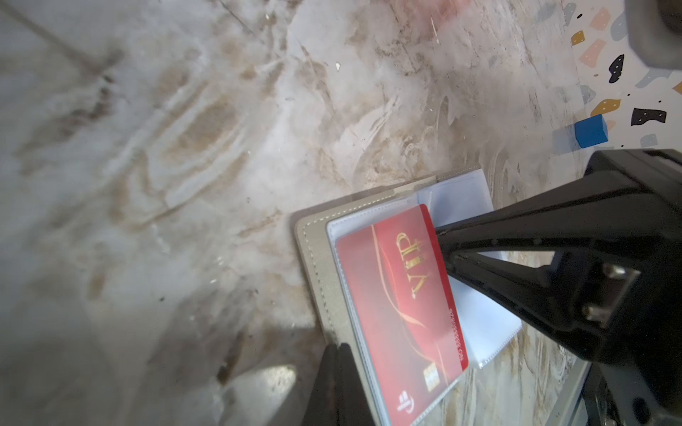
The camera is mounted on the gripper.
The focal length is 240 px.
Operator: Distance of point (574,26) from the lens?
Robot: about 0.492 m
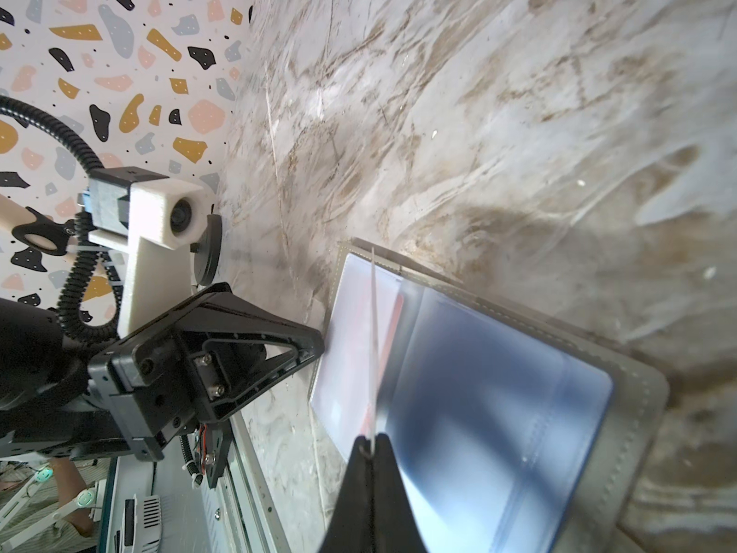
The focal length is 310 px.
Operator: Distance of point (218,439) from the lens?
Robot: about 0.340 m
